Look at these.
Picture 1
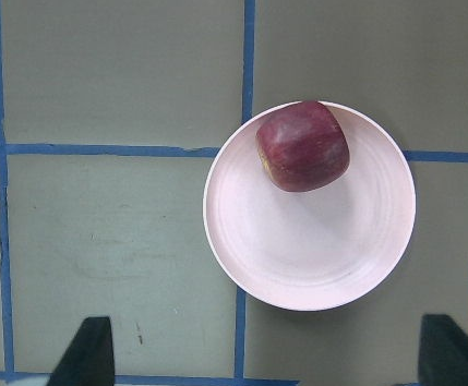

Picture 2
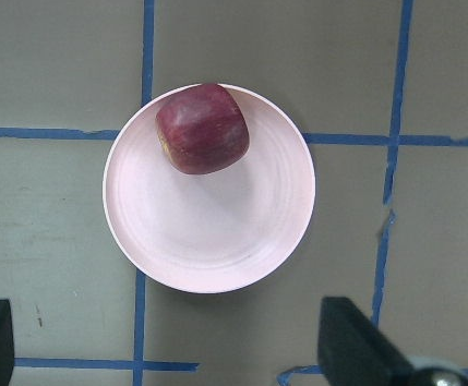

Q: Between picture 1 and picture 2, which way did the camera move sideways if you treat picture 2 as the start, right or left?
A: Left
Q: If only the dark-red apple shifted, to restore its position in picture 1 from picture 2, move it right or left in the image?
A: Right
